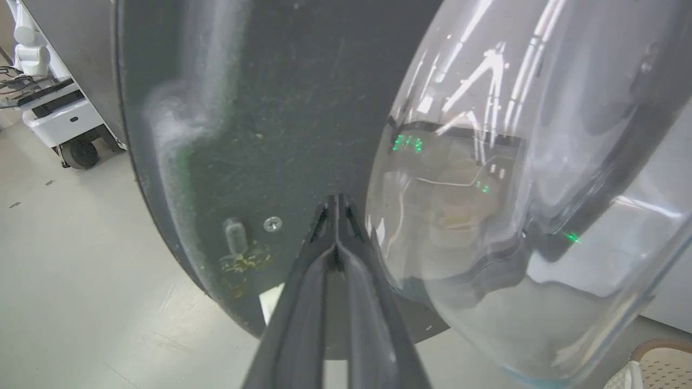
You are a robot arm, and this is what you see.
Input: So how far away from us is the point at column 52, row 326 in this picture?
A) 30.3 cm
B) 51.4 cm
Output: B
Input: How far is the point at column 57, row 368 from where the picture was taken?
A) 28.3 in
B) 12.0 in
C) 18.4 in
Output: C
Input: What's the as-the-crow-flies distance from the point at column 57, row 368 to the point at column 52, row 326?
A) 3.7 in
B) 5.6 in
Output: A
